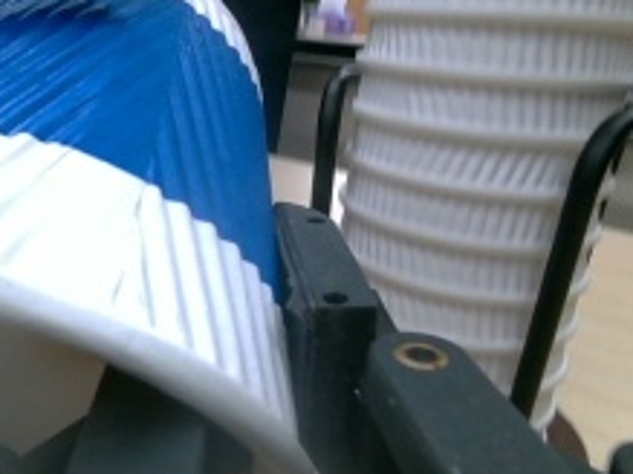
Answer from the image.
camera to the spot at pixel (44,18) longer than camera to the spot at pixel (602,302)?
No.
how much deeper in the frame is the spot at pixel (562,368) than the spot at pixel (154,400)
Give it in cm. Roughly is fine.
15 cm.
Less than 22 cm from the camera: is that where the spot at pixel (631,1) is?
Yes.
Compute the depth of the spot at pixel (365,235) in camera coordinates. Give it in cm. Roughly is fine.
20 cm.
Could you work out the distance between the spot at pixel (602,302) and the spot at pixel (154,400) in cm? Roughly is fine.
38 cm.
